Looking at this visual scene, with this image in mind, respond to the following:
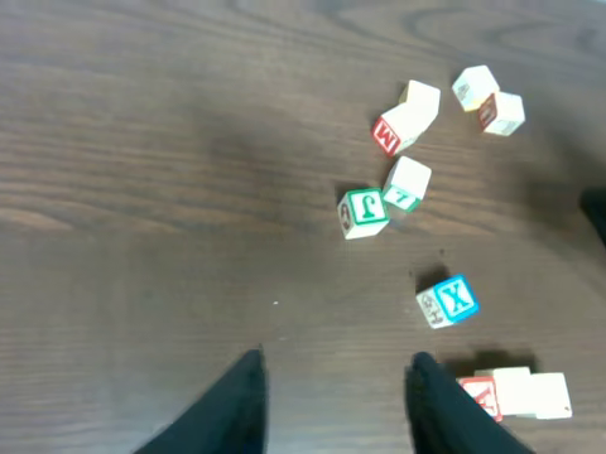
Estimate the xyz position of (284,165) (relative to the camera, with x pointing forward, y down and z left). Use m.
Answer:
(0.353, -0.052, 0.015)

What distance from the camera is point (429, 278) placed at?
0.34 meters

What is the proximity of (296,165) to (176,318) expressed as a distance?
0.15 m

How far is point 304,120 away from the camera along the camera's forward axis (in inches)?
14.70

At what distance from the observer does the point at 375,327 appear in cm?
31.6

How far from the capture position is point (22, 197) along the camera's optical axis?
30.9 cm

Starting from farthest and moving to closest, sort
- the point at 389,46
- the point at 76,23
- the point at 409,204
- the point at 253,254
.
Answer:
the point at 389,46 → the point at 76,23 → the point at 409,204 → the point at 253,254

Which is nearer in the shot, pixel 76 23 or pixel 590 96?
pixel 76 23

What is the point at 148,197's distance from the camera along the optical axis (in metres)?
0.33

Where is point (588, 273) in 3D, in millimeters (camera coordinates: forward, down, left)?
(367, 44, -273)

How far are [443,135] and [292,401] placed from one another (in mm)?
280

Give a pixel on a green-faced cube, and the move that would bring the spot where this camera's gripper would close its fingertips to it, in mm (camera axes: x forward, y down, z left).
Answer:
(361, 211), offset (222, -46, -39)

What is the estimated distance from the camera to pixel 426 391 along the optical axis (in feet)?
0.24

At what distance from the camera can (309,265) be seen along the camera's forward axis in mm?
326

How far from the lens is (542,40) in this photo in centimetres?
47.5

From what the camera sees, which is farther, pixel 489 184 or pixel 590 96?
pixel 590 96

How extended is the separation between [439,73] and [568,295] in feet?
0.84

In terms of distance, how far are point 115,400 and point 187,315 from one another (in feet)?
0.22
